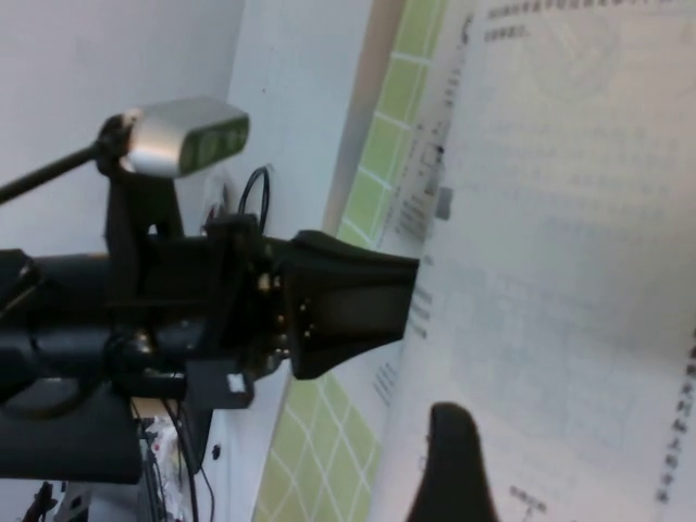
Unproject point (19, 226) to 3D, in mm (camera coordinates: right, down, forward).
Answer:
(-647, -97, 1319)

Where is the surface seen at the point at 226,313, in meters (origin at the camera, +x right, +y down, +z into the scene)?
(-0.047, 0.015, 0.259)

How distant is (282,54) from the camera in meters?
0.779

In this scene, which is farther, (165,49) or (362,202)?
(165,49)

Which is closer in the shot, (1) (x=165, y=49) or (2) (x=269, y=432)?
(2) (x=269, y=432)

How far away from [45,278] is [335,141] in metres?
0.307

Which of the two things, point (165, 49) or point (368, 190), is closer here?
point (368, 190)

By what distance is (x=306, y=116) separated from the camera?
0.653 m

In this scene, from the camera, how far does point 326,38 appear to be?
0.629 metres

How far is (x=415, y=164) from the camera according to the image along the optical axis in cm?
35.7

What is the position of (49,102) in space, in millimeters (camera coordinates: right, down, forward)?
(-550, -321, 1236)

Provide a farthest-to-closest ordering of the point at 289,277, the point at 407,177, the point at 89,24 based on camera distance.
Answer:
1. the point at 89,24
2. the point at 407,177
3. the point at 289,277

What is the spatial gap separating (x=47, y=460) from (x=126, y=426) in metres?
0.108

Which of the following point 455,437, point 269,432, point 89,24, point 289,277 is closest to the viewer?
point 455,437

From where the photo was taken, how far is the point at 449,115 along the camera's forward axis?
1.094 feet

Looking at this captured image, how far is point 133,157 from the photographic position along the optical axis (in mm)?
273

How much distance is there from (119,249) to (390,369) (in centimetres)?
14.6

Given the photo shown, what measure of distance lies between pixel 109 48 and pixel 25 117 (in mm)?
204

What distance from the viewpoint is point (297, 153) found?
2.173ft

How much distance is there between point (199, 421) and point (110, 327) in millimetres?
570

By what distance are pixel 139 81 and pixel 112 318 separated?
108.3 centimetres

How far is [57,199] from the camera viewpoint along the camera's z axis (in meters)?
1.317

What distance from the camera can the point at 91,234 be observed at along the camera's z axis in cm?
136.3
